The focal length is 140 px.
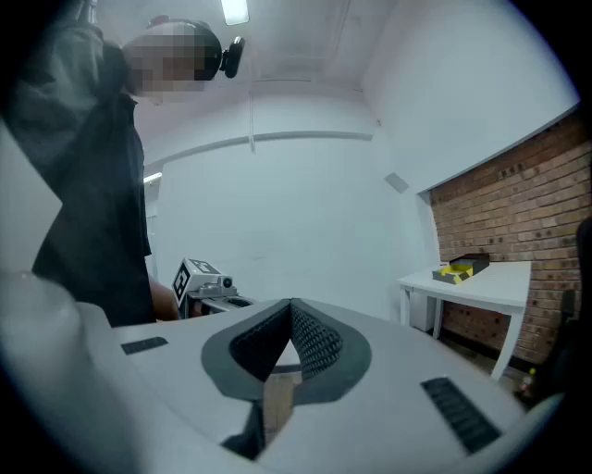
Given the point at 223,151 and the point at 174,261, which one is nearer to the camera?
the point at 174,261

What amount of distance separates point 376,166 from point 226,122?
160.7cm

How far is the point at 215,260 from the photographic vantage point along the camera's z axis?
3.402 ft

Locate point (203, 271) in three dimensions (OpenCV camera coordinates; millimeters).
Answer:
(-163, 67, 222)

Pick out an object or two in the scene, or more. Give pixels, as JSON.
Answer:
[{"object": "desk", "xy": [490, 288]}]

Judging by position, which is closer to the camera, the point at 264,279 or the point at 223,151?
the point at 264,279

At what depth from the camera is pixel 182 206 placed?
3.520ft

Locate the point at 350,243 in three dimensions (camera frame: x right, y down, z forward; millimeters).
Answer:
(459, 71, 1108)

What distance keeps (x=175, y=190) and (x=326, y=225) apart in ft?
4.824

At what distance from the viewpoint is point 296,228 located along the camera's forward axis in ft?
3.611

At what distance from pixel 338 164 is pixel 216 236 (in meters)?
1.247

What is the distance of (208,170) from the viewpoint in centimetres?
112.4

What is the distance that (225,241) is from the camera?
1.060 meters

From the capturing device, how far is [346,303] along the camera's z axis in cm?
104.9

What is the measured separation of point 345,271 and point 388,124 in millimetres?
1625

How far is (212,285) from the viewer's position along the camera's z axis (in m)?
0.211

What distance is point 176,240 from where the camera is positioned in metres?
1.035
